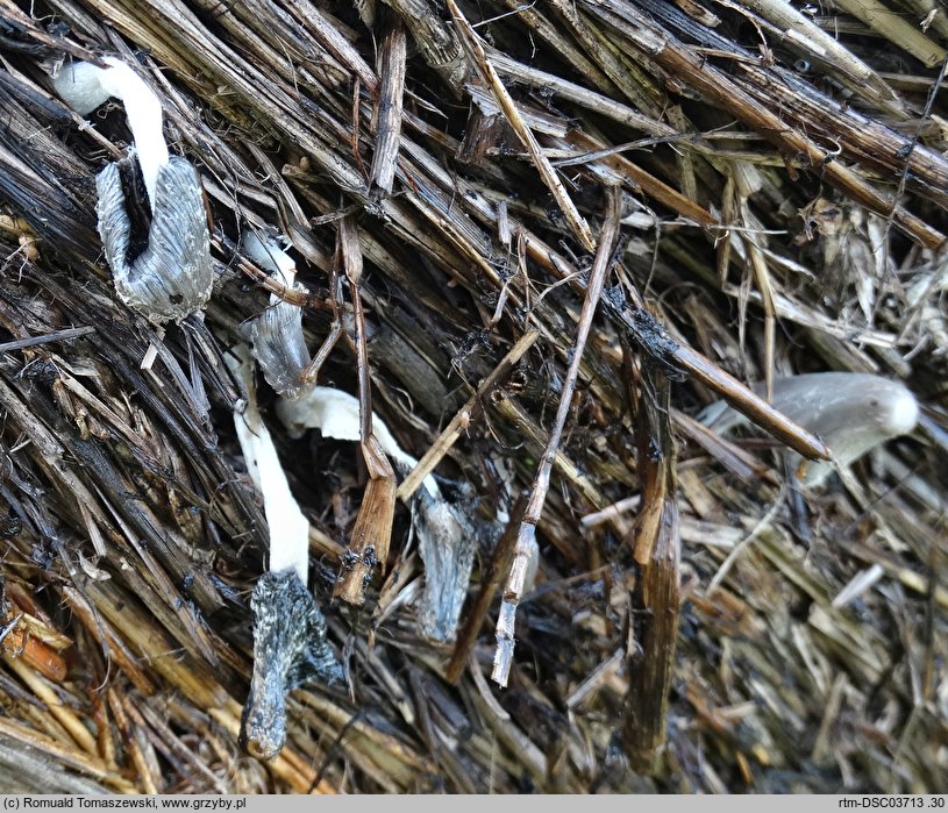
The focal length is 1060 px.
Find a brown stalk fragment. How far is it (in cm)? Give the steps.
Location: (550, 449)
Edge pixels: (494, 679), (617, 191)
Span in the image = √((617 - 494)² + (679 - 191)²) = 503 px
Real span ≈ 8.7 cm
Depth = focal length · real span / span in the image = 1060 · 8.7 / 503 = 18.3 cm
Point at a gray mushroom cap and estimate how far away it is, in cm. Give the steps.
Location: (834, 414)
Edge pixels: (701, 416), (918, 412)
Span in the image = √((918 - 701)² + (416 - 412)²) = 217 px
Real span ≈ 4.4 cm
Depth = focal length · real span / span in the image = 1060 · 4.4 / 217 = 21.5 cm
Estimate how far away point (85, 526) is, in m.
0.194
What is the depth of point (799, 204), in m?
0.207
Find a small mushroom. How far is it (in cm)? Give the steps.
Location: (277, 589)
Edge pixels: (242, 344), (277, 753)
Span in the image = √((277 - 242)² + (753 - 344)²) = 410 px
Real span ≈ 7.6 cm
Depth = focal length · real span / span in the image = 1060 · 7.6 / 410 = 19.6 cm
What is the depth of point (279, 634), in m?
0.194
